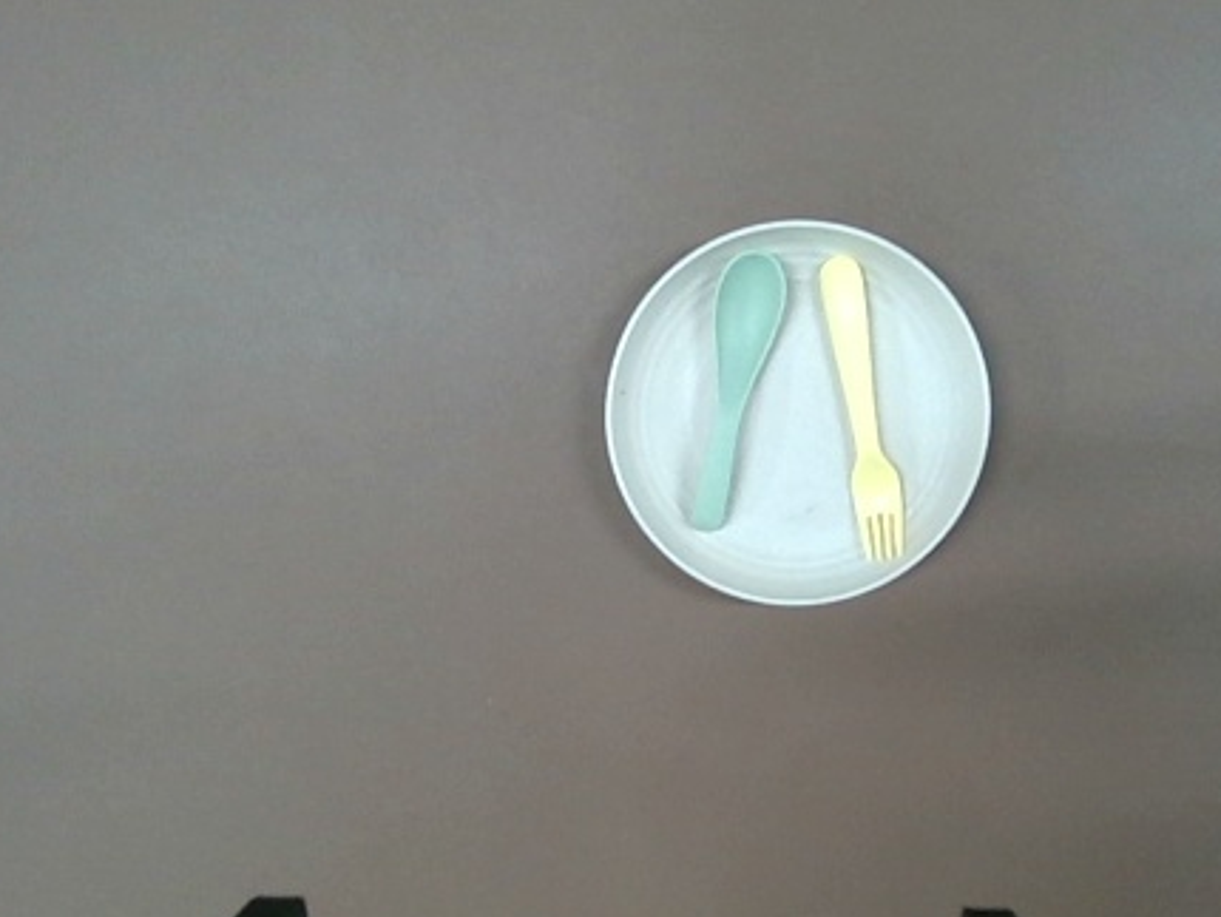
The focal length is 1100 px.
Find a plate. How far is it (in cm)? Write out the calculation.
Position in the image: (787, 543)
Endpoints: (606, 411), (989, 411)
Apparent size = 989 - 606 = 383 px
True size ≈ 20.1 cm
Distance from the camera = focal length * true size / apparent size = 1100 * 20.1 / 383 = 57.7 cm
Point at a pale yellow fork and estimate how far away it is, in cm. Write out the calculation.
Position in the image: (875, 484)
Endpoints: (838, 256), (888, 561)
Apparent size = sqrt((888 - 838)^2 + (561 - 256)^2) = 309 px
True size ≈ 16.3 cm
Distance from the camera = focal length * true size / apparent size = 1100 * 16.3 / 309 = 58.0 cm
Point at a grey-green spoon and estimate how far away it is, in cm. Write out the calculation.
Position in the image: (748, 302)
Endpoints: (725, 521), (756, 253)
Apparent size = sqrt((756 - 725)^2 + (521 - 253)^2) = 270 px
True size ≈ 14.2 cm
Distance from the camera = focal length * true size / apparent size = 1100 * 14.2 / 270 = 57.9 cm
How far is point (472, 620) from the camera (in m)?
0.61
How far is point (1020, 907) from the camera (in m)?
0.64
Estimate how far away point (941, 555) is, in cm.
60.5
